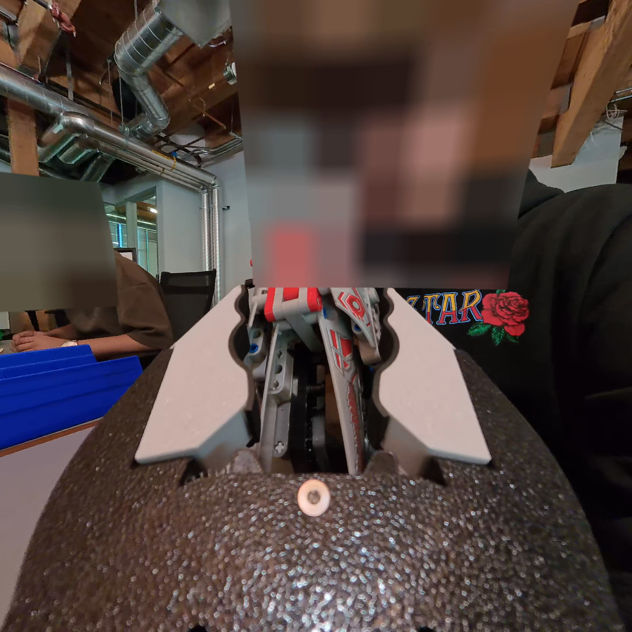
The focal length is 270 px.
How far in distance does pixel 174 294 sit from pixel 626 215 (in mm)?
1456

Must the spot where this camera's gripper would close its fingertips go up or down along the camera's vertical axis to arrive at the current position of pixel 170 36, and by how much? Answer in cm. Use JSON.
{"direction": "up", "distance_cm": 191.1}

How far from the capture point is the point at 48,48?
233.9 cm

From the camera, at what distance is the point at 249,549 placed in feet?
0.143

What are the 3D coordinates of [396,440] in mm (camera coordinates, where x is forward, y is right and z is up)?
(69, 21, -32)

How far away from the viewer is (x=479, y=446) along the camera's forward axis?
6.3cm

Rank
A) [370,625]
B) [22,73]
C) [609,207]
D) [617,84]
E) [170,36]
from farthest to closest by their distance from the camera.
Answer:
[22,73] → [617,84] → [170,36] → [609,207] → [370,625]

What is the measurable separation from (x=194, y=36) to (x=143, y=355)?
2.191 metres

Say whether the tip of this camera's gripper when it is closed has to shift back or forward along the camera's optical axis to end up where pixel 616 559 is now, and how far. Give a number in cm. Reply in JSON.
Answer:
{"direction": "forward", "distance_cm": 4.4}

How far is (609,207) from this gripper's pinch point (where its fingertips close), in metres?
0.304

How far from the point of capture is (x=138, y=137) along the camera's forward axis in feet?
9.912

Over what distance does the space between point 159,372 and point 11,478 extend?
0.432m

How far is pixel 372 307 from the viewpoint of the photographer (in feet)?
0.426

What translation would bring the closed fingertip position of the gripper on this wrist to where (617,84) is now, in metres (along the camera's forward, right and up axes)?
(2.122, 2.585, 1.972)

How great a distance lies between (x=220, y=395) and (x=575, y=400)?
0.314 meters

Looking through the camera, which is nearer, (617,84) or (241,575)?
(241,575)

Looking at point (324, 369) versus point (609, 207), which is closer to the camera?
point (324, 369)

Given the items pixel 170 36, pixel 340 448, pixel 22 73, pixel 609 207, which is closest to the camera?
pixel 340 448

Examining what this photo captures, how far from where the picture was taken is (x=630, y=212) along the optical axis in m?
0.239

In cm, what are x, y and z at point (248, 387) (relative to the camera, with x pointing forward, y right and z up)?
(7.7, -2.0, -2.1)

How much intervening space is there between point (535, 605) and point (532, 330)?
0.293 m

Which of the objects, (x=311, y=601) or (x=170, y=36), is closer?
(x=311, y=601)

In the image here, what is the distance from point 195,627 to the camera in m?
0.037

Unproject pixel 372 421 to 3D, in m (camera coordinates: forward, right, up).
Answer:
(0.077, 0.016, -0.031)

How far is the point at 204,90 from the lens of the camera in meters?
2.780

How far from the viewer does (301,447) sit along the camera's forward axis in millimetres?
116

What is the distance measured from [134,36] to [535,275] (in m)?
2.924
